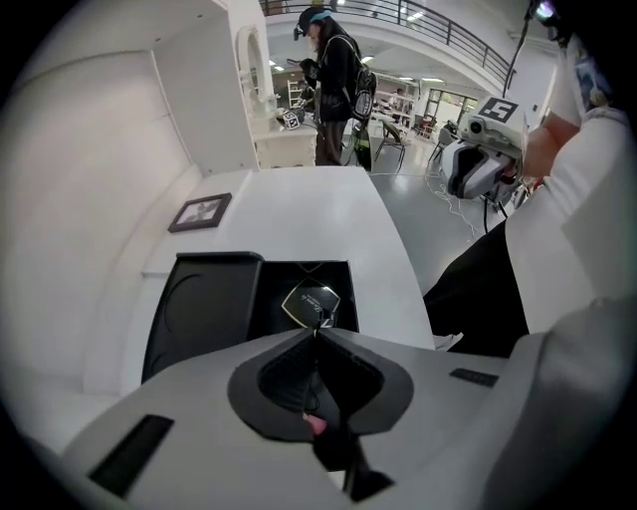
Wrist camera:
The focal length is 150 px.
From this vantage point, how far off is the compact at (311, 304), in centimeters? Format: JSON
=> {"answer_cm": 19.8}
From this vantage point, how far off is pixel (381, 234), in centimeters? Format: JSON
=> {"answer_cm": 29.9}
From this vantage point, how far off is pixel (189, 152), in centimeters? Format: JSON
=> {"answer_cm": 36.4}
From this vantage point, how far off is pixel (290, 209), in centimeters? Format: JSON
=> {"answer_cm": 34.1}
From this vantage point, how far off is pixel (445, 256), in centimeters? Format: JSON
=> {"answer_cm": 123.4}
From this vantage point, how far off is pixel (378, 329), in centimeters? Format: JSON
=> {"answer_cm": 19.8}
